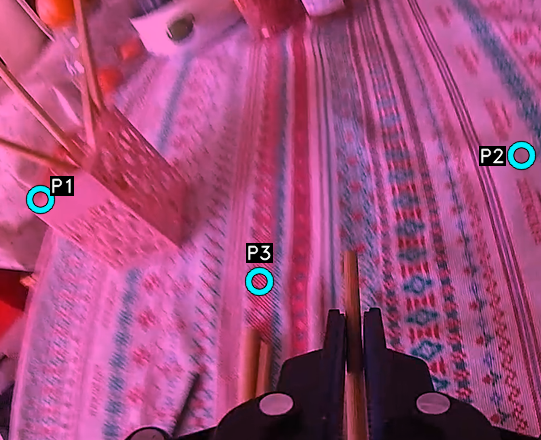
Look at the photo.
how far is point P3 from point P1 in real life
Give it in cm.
17.8 centimeters
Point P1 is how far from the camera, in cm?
28.0 centimeters
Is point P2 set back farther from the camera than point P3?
no
